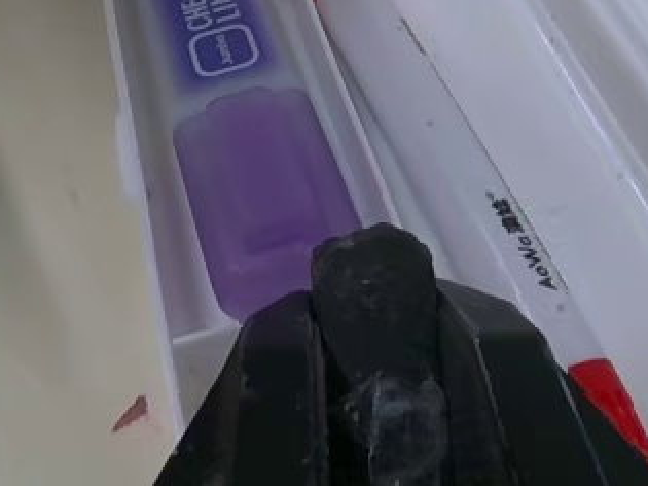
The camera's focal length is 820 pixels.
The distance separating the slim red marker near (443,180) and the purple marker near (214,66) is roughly 4.8 centimetres.
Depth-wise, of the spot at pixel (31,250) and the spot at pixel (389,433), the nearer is the spot at pixel (389,433).
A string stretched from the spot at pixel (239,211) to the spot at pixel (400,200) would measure 3.0 centimetres.
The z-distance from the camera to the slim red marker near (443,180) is 14.1 centimetres.
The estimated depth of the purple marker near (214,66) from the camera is 15.2 centimetres.
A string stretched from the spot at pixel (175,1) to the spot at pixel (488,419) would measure 12.0 centimetres.
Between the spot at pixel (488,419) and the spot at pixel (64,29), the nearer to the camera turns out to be the spot at pixel (488,419).
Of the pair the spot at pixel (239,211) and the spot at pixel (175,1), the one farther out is the spot at pixel (175,1).
